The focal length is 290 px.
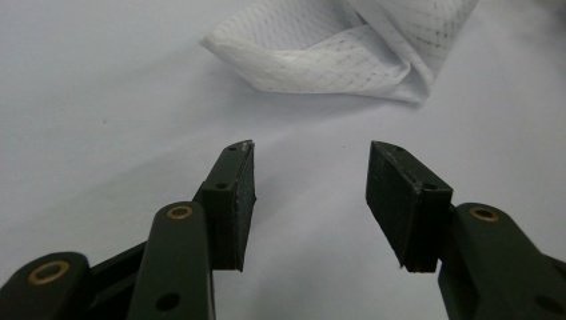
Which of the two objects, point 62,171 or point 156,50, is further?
point 156,50

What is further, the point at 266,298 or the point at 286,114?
the point at 286,114

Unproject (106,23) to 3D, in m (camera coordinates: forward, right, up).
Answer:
(0.149, -0.092, 0.071)

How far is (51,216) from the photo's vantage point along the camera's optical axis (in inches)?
4.32

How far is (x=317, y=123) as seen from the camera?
0.16 m

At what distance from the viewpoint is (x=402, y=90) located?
0.571ft

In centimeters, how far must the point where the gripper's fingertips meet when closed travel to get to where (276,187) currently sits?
3.1

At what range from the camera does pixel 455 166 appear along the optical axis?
173 mm

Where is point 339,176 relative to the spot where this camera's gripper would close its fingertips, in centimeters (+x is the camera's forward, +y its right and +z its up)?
(3.6, 1.9, -0.6)

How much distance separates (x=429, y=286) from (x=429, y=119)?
9.9 centimetres

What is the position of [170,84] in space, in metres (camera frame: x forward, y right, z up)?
(0.144, -0.056, 0.038)

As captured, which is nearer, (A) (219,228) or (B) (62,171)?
(A) (219,228)

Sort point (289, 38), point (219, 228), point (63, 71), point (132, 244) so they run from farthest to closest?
point (289, 38) → point (63, 71) → point (132, 244) → point (219, 228)

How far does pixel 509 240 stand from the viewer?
6.0 cm

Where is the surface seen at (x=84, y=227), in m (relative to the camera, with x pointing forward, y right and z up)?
(0.111, -0.077, -0.026)

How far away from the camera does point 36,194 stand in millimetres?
112

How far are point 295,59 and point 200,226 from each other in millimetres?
97

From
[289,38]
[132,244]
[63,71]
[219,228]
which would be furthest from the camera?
[289,38]

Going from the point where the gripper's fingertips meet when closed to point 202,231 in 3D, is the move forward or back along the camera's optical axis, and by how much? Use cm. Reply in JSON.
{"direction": "back", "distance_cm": 4.7}

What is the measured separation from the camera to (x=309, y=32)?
0.18m

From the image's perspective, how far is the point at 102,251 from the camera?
0.11 meters

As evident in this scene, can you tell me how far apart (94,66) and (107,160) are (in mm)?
51

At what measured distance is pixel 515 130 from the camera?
0.20 m

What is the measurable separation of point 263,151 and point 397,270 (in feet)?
0.28

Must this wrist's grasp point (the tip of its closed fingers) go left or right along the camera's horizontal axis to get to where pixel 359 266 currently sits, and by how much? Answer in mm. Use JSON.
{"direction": "right", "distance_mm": 25}
